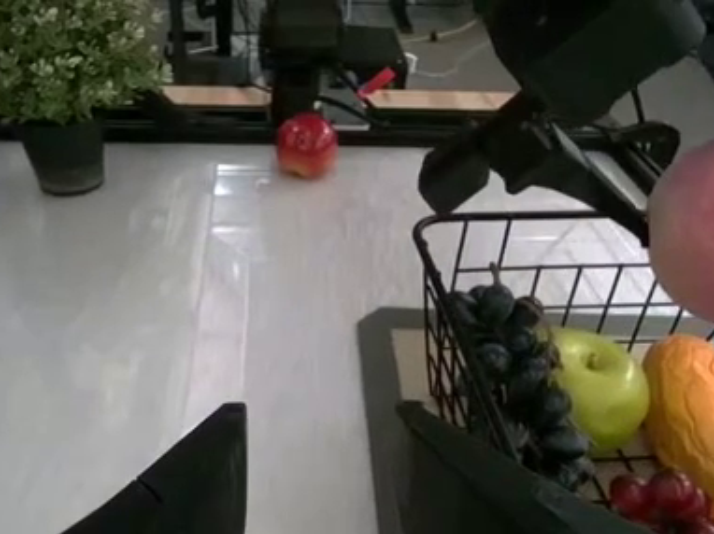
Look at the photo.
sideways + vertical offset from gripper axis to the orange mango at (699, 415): 0.210 m to the right; 0.096 m down
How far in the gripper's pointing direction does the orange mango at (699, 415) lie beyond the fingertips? 0.189 m
